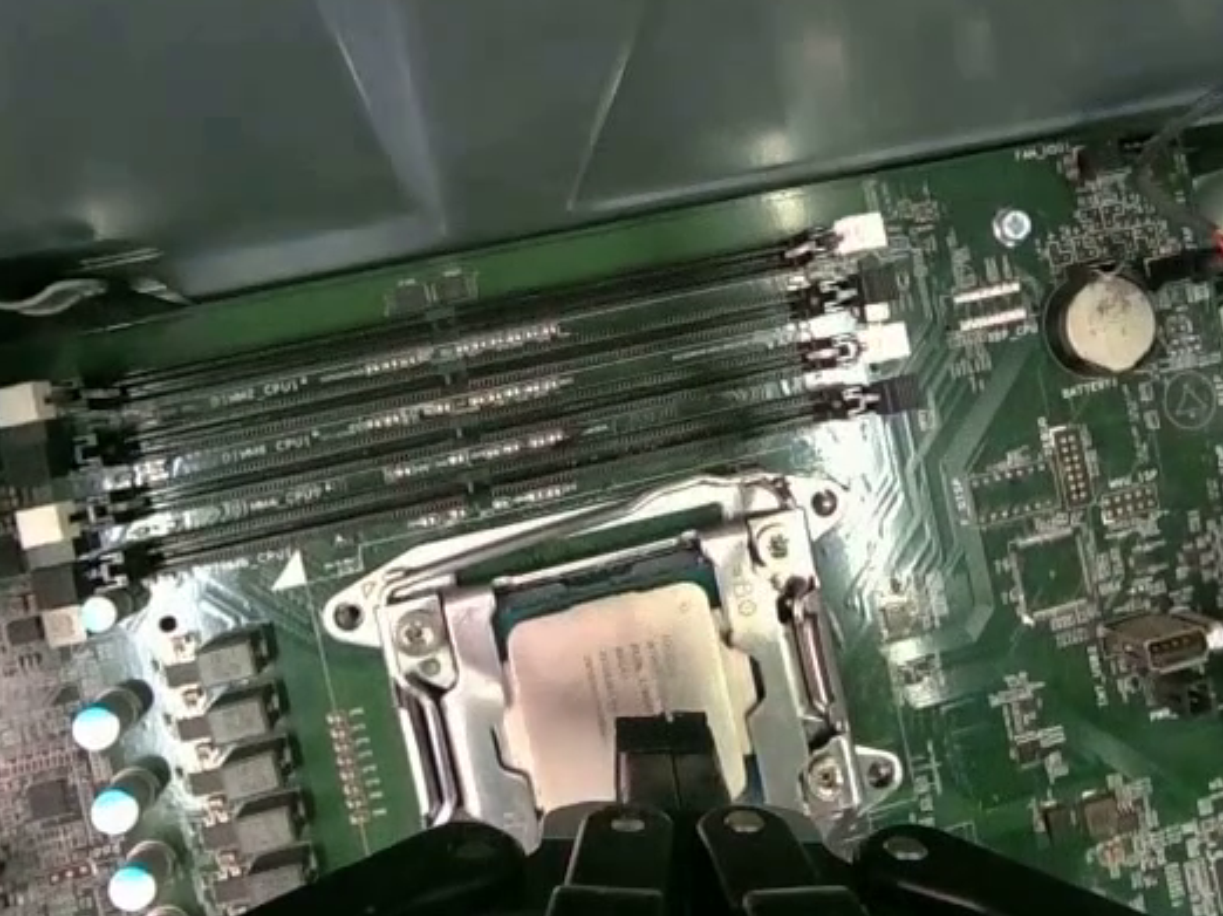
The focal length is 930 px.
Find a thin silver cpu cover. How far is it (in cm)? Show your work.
Pixel: (518, 666)
Edges: (403, 729), (830, 644)
Apparent span = √((830 − 403)² + (729 − 644)²) = 435 px
Actual span ≈ 8.2 cm
Depth = focal length × actual span / apparent span = 930 × 8.2 / 435 = 17.5 cm
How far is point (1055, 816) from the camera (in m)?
0.19
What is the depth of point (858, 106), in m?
0.14
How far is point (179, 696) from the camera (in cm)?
16.9
